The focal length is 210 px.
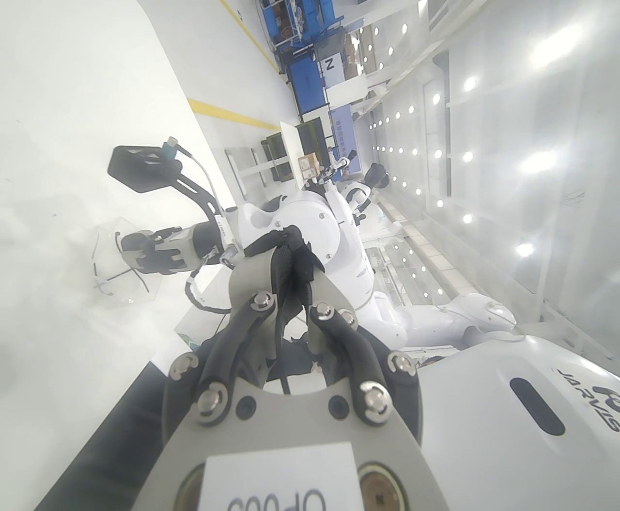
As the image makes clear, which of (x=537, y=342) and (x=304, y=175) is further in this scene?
(x=304, y=175)

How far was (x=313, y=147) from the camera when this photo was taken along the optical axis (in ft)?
9.435

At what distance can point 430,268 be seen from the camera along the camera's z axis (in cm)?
562.5

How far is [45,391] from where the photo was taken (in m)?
0.227

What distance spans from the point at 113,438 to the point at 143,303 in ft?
1.653

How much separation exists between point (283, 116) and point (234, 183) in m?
3.220

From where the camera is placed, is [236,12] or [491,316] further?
[236,12]

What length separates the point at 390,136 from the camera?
6214 millimetres

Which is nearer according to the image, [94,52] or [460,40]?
[94,52]

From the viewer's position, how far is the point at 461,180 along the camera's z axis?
15.854ft

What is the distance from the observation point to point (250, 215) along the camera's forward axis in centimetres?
24.8

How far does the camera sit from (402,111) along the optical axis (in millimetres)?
5862

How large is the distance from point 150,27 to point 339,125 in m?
6.090

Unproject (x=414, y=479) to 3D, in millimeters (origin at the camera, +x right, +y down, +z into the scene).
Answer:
(26, 51, 49)

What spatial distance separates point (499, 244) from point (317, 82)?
5478 millimetres

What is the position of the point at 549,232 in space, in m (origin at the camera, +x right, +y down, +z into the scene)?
(4.194, -0.349, 3.616)

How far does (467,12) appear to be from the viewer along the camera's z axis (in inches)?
144.17
